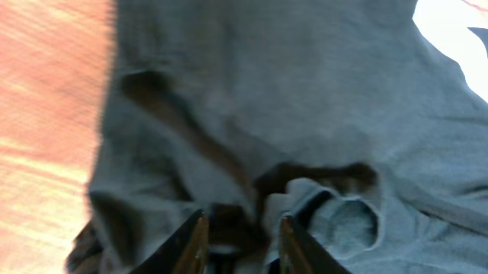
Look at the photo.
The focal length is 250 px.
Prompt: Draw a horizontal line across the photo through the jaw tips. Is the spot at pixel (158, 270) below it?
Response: yes

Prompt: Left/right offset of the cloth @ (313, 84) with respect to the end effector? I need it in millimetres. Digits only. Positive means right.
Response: 40

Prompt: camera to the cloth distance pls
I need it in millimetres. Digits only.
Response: 145

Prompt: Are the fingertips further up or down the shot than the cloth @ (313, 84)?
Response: down

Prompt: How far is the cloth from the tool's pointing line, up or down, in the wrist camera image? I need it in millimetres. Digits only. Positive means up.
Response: 37

